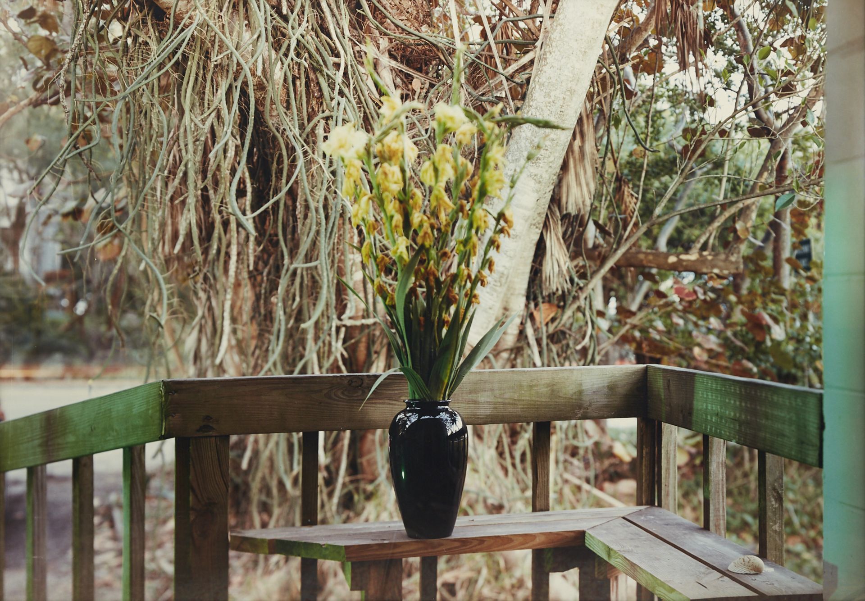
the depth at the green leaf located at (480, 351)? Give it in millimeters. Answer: The depth is 1796mm.
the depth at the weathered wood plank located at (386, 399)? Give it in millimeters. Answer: The depth is 1940mm.
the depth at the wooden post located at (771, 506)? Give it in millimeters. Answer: The depth is 1767mm.
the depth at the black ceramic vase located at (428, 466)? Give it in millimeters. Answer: The depth is 1719mm.
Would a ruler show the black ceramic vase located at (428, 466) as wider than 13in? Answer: Nope
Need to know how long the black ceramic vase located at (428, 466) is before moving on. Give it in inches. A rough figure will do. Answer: It's 11in long.
